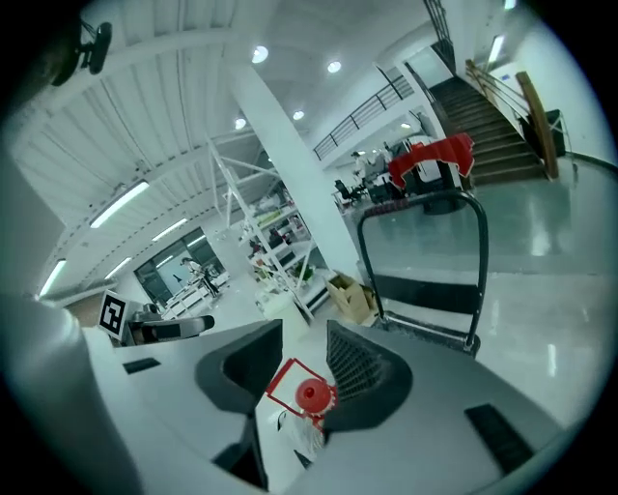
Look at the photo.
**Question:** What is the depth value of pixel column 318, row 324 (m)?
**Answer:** 1.291

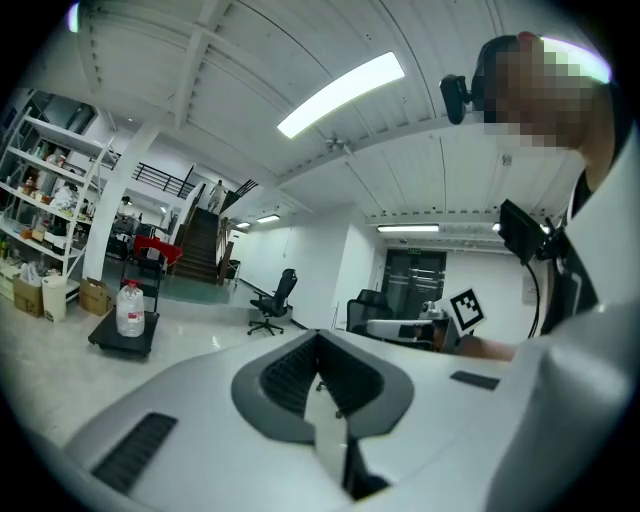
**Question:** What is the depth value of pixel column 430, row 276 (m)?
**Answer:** 3.817

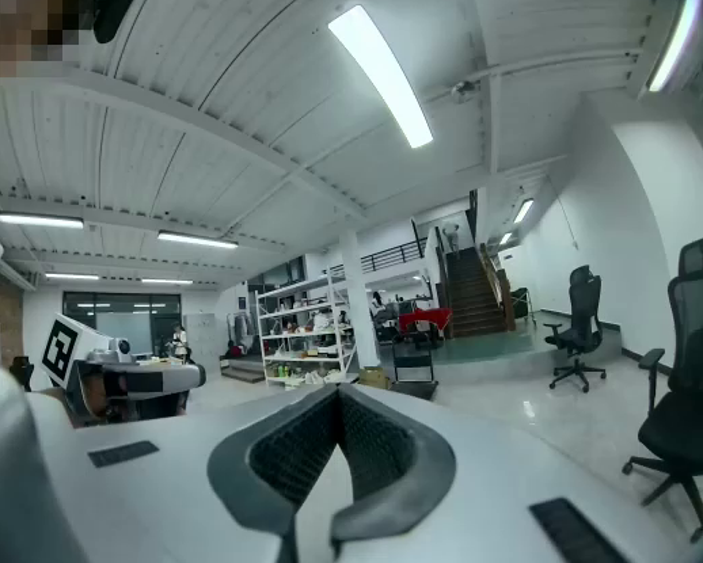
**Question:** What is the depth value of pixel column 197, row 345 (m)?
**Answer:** 4.911

